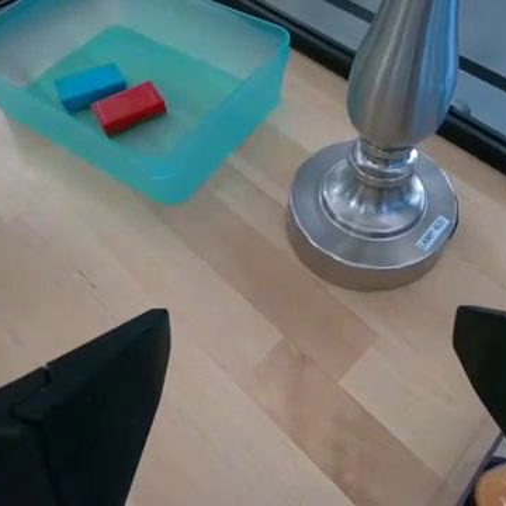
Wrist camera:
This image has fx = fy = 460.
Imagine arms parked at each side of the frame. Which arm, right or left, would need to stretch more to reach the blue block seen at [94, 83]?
Right.
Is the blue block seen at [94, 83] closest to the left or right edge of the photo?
Left.
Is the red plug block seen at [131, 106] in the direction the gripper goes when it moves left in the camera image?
Yes.
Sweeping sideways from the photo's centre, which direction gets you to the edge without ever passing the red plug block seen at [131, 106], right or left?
Right.
